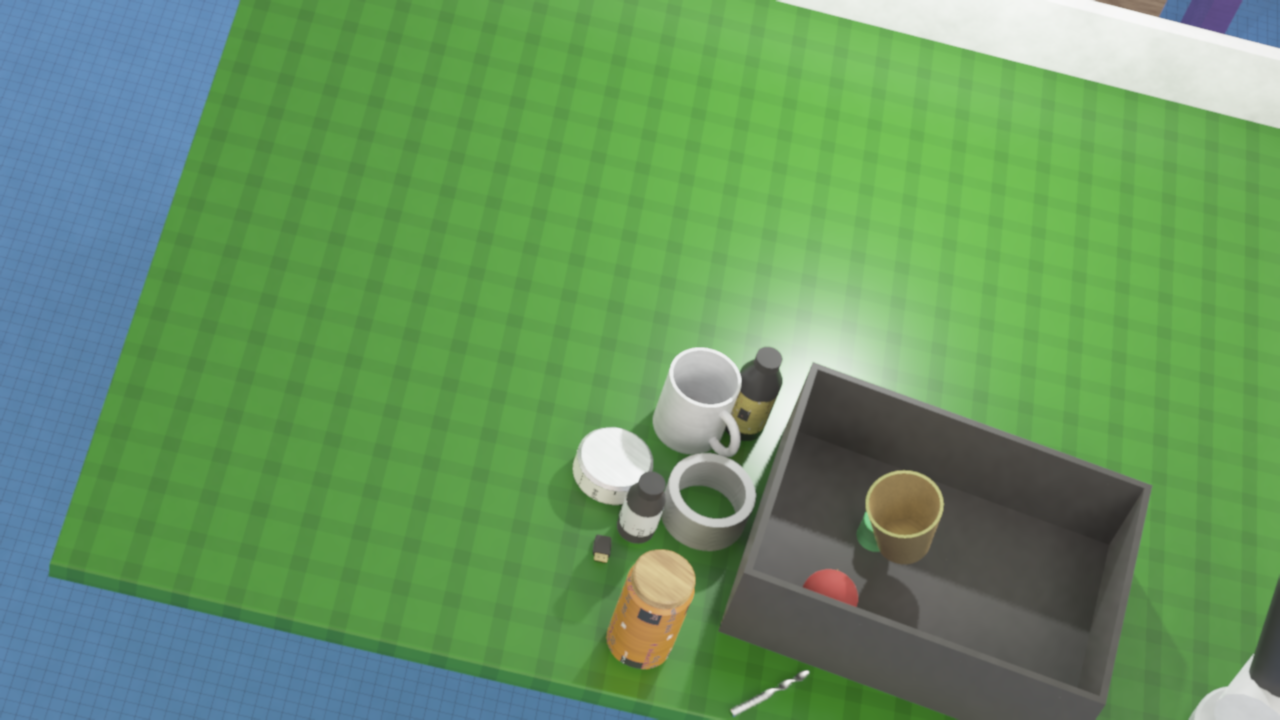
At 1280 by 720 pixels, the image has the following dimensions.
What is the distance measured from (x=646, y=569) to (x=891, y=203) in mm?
753

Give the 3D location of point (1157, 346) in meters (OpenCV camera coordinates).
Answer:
(0.626, -0.016, 3.329)

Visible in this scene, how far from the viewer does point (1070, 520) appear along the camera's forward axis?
3.118 m

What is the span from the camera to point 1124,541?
9.988 feet

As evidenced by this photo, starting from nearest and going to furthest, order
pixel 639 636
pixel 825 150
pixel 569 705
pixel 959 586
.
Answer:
1. pixel 639 636
2. pixel 959 586
3. pixel 825 150
4. pixel 569 705

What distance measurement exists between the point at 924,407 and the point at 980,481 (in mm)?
129

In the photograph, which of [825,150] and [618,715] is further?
[618,715]

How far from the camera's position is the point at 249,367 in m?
3.040

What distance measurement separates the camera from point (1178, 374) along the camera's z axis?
10.856 ft

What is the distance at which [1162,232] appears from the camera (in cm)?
344.3

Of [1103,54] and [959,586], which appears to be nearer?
[959,586]

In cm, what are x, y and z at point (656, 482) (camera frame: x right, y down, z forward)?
(1.8, 13.1, 295.0)

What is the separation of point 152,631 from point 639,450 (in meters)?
0.941

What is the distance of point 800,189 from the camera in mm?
3363

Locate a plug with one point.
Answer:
(602, 548)

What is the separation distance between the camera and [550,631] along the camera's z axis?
2.916m

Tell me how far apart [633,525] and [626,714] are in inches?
32.09

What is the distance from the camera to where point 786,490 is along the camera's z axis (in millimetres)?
3085
